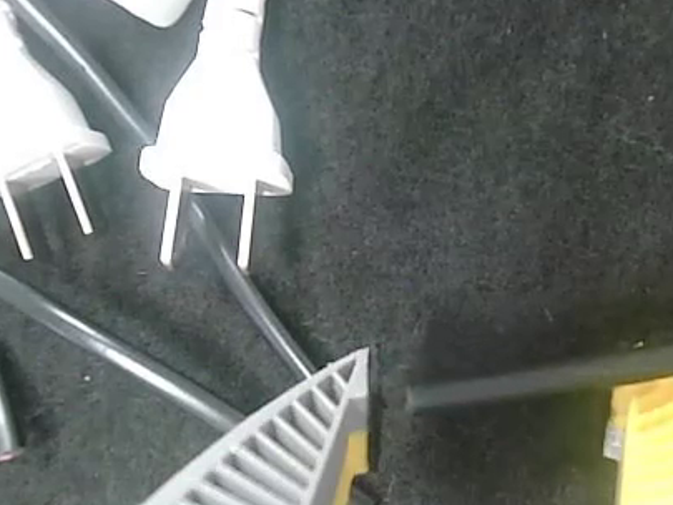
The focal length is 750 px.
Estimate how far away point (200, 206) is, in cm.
13.5
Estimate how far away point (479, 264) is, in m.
0.131
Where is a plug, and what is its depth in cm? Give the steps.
Pixel: (220, 130)
Edge pixels: (158, 130), (275, 114)
Size in the image = sqrt((275 - 158)**2 + (130 - 114)**2) = 118 px
True size ~ 2.0 cm
Depth = focal length * true size / size in the image = 750 * 2.0 / 118 = 12.7 cm
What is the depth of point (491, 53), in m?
0.131
